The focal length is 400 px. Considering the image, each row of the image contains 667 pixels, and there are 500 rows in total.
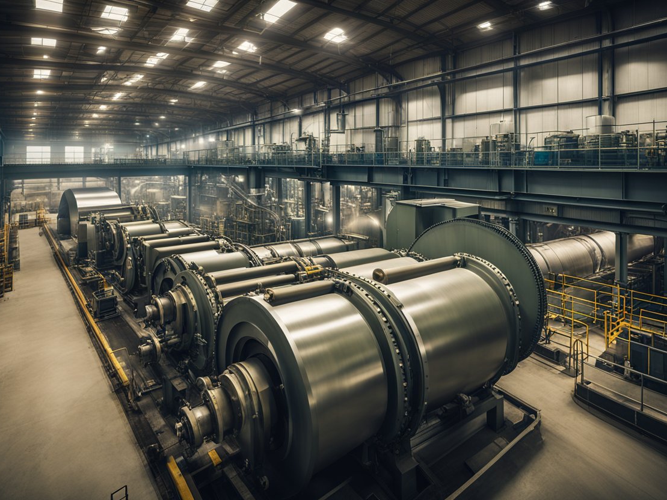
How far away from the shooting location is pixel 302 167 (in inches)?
831

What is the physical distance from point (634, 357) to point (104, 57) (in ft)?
84.5

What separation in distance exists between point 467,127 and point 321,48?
27.1 ft

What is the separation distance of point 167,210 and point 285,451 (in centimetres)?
4107

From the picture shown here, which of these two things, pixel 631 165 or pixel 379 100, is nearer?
pixel 631 165

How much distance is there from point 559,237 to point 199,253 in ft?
60.3

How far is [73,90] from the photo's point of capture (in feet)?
87.4

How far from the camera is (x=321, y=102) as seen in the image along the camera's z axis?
26.2 metres

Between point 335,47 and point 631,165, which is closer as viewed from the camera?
point 631,165

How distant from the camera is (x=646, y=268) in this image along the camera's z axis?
15345 mm

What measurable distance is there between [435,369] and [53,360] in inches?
363

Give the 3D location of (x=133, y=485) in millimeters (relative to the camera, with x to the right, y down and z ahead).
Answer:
(-2823, 3334, 5515)

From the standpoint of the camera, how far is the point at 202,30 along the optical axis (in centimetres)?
1696

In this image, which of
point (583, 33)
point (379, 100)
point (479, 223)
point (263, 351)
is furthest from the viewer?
point (379, 100)

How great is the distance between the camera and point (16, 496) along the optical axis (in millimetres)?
5321

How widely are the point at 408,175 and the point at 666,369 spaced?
10.4m

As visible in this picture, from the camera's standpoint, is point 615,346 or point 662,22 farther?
point 662,22

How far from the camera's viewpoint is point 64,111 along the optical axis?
118 feet

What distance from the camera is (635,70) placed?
546 inches

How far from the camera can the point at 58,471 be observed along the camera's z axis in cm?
577

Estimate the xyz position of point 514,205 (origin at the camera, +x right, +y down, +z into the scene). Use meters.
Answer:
(5.93, -1.47, 13.15)

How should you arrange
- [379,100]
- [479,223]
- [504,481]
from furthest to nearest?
1. [379,100]
2. [479,223]
3. [504,481]

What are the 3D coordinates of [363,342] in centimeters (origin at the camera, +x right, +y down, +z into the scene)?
(32, 100, 429)
